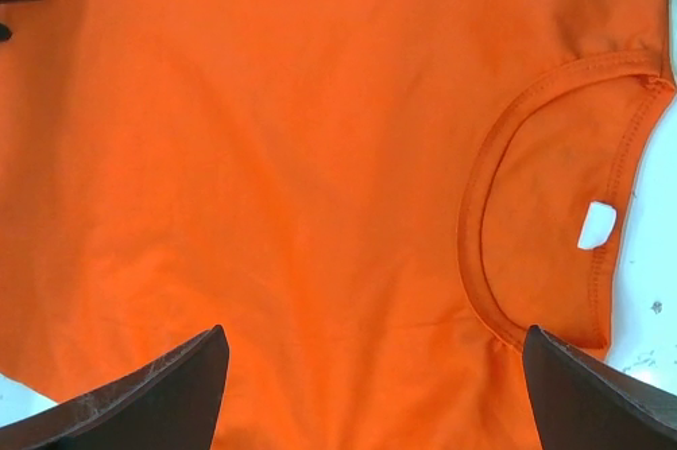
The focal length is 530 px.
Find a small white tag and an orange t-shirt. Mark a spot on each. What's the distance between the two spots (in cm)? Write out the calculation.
Small white tag: at (600, 221), depth ≈ 28.3 cm
Orange t-shirt: at (339, 154), depth ≈ 34.6 cm
Difference across the image ≈ 15.4 cm
Depth difference = 34.6 - 28.3 = 6.3 cm
Distance = √(difference across the image² + depth difference²) = √(15.4² + 6.3²) = 16.6 cm
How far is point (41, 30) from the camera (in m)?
0.46
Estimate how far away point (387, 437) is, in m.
0.32
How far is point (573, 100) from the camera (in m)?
0.29
